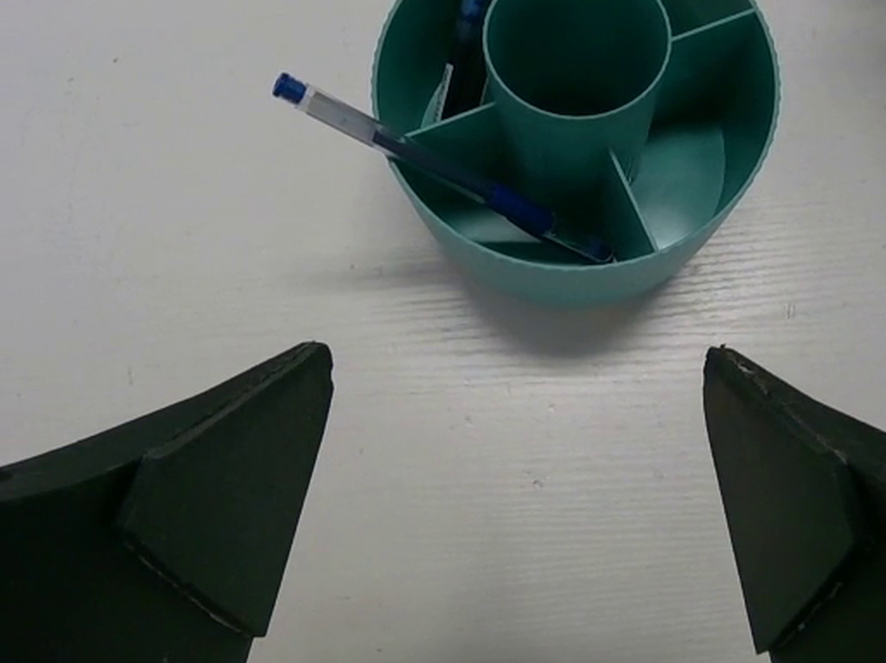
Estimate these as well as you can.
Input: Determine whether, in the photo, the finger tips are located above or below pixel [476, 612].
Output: Above
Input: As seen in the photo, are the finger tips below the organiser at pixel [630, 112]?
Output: Yes
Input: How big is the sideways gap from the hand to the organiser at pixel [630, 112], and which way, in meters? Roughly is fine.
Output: Right: 0.03 m
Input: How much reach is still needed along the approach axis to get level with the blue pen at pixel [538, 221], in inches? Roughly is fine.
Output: Around 4 in
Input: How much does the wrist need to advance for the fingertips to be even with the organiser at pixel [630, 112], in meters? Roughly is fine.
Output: Around 0.10 m
